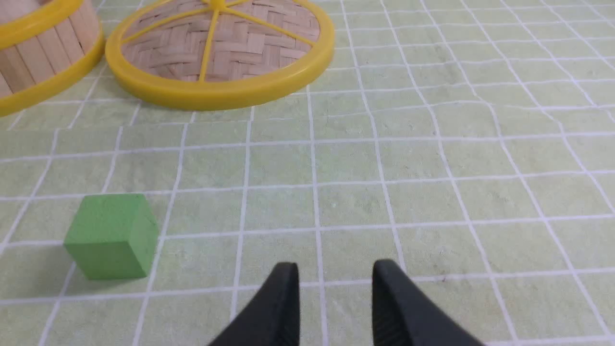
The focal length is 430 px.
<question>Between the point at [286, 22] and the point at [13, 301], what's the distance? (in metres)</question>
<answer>0.297 metres</answer>
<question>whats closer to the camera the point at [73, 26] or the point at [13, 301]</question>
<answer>The point at [13, 301]</answer>
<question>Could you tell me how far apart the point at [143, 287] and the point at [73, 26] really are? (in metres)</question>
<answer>0.256 metres</answer>
